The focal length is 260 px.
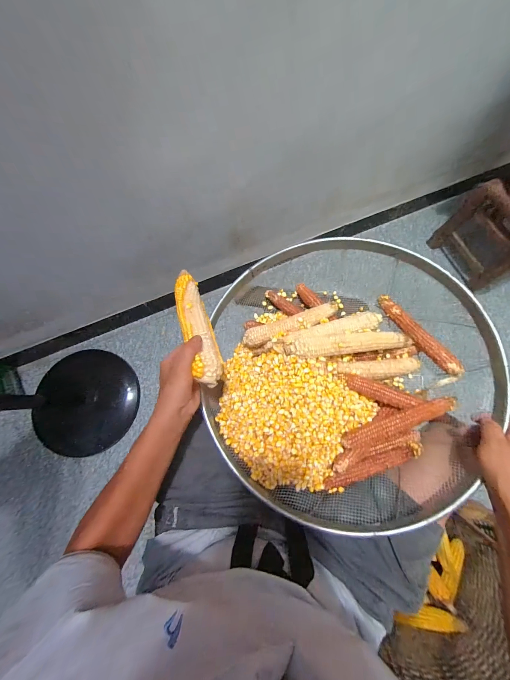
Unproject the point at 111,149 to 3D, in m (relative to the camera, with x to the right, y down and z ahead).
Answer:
(-0.344, -0.457, 0.629)

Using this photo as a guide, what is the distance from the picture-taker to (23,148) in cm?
53.0

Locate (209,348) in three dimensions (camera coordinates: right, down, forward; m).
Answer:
(-0.071, 0.014, 0.412)

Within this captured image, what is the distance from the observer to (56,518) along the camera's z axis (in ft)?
2.542

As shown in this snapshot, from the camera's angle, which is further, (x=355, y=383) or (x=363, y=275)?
(x=363, y=275)

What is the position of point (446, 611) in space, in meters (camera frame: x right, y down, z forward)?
(0.476, 0.676, 0.653)

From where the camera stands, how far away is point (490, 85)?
0.679 metres

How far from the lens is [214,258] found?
87.9 centimetres

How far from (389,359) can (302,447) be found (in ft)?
0.783

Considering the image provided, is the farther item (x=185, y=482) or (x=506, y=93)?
(x=506, y=93)

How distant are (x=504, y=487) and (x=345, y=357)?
0.279 metres

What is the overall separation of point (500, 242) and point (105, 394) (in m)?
1.396

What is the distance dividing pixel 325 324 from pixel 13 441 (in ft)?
3.280

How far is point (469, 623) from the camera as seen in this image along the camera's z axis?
62.9 centimetres

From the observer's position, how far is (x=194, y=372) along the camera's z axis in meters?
0.386

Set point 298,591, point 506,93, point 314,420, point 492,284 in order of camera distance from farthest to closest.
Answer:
1. point 492,284
2. point 506,93
3. point 314,420
4. point 298,591

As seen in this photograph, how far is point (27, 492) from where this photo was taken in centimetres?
78.1

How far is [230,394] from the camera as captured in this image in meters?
0.491

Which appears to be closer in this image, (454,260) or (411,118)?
(411,118)

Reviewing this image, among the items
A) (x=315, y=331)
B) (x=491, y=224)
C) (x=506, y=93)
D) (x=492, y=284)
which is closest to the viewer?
(x=315, y=331)

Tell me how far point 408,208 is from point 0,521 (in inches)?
66.43

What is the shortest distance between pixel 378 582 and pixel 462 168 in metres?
1.153

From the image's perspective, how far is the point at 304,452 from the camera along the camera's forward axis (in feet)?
1.457
